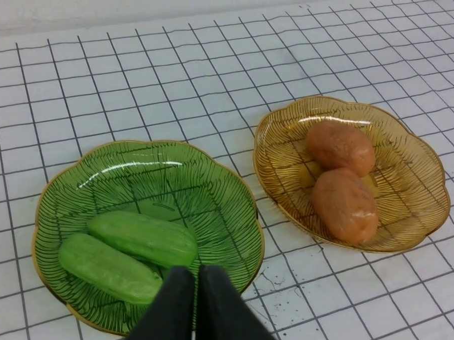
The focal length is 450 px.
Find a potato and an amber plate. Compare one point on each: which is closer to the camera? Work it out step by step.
Potato: at (343, 201), depth: about 51.4 cm
Amber plate: at (405, 181), depth: about 61.2 cm
Depths: 51.4 < 61.2
Closer: potato
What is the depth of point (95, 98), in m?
0.651
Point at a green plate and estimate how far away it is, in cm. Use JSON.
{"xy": [158, 179], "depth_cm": 56.6}
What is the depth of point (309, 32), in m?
0.811
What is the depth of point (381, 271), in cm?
53.2
